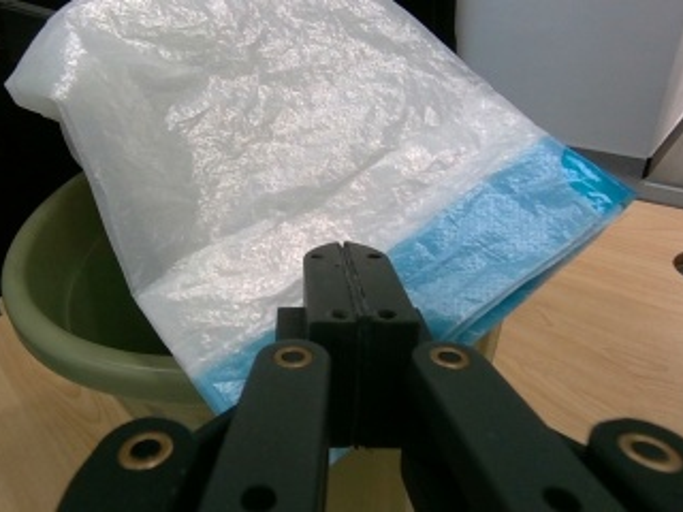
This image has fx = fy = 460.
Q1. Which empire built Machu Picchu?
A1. The Inca Empire built Machu Picchu.

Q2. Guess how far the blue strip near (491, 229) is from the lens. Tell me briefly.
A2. Estimated at 5.2 inches.

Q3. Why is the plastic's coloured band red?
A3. It's blue, not red.

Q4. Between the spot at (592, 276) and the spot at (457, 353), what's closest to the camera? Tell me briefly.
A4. Closer: the spot at (457, 353)

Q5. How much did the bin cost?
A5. Can't tell from the photo.

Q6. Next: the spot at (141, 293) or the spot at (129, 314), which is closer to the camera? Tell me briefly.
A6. The spot at (141, 293) sits closer.

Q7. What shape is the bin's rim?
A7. Round

